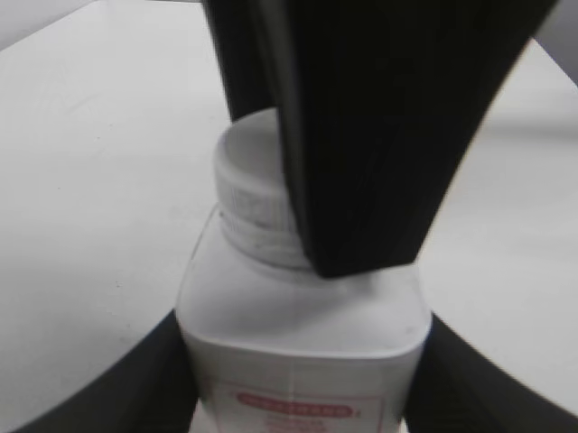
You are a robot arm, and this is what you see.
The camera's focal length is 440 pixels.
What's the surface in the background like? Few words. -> Plain, light grey-white surface
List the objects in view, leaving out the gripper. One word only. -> Bottle
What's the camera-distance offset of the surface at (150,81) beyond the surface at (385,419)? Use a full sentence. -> The depth of the surface at (150,81) exceeds that of the surface at (385,419) by 322 mm.
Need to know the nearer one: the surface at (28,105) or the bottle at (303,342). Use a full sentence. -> In this photo, of the surface at (28,105) and the bottle at (303,342), the one closer to the camera is the bottle at (303,342).
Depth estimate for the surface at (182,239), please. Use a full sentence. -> The surface at (182,239) is at a depth of 255 mm.
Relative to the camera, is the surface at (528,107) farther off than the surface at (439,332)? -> Yes.
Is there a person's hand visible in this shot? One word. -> No
